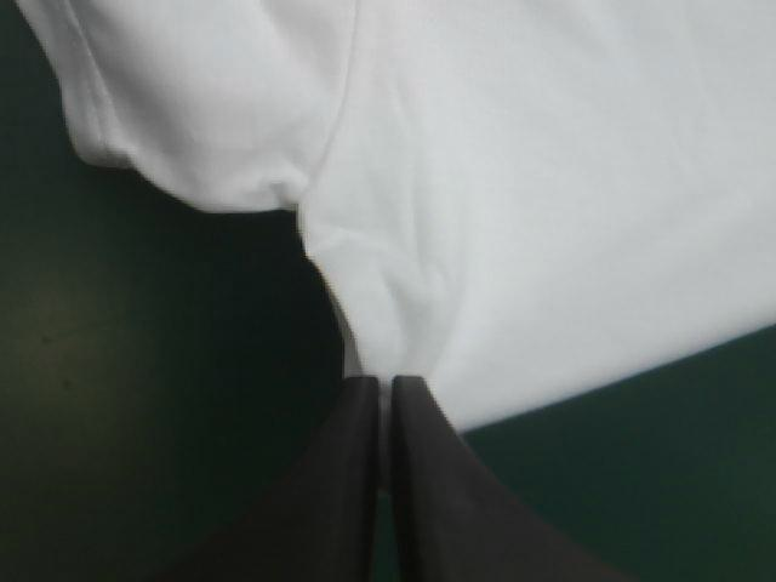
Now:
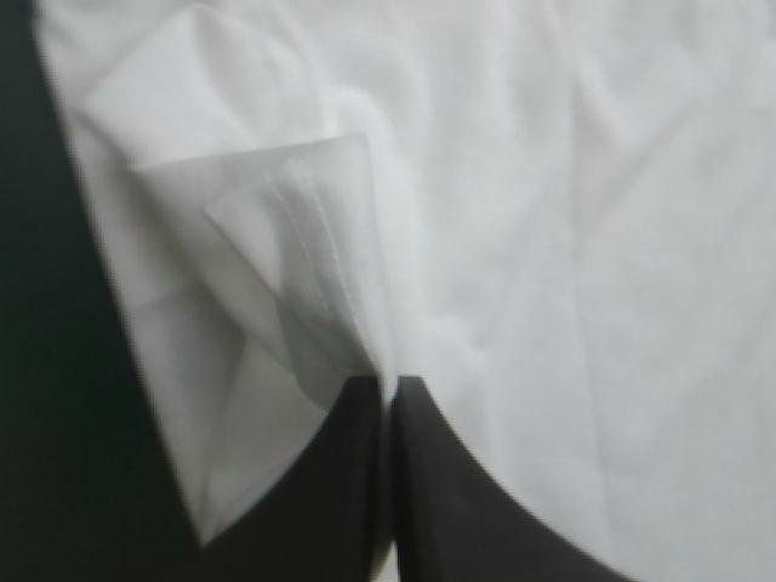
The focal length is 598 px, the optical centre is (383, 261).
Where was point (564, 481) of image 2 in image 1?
[659, 32]
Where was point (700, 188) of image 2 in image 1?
out of view
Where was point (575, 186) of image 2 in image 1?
out of view
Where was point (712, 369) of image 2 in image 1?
out of view
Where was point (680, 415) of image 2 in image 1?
out of view
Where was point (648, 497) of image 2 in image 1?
[774, 71]
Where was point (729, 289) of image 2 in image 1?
out of view
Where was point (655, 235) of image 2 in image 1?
out of view
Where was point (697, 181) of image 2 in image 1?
out of view
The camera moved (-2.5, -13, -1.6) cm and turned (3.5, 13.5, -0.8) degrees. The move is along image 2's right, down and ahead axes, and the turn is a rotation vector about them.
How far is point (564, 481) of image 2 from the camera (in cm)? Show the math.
Same point in image 1: (659, 32)
Lens distortion: small
Corrected for the turn = (659, 32) rotated by (-3.5, -13.5, 0.8) degrees = (501, 91)
Shift in y = 91 - 481 = -390 px
Pixels from centre = 91 - 261 = -170 px
Depth = (focal length · move down - pixels from centre · move ahead) / shift = (598 · (-13) - (-170) · (-1.6)) / (-390) = (-7774 - 272) / (-390) = -8046 / (-390) = 20.6 cm
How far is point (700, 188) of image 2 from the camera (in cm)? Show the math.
Same point in image 1: out of view, so can't triangulate
Depth by eye ≈ 22.4 cm
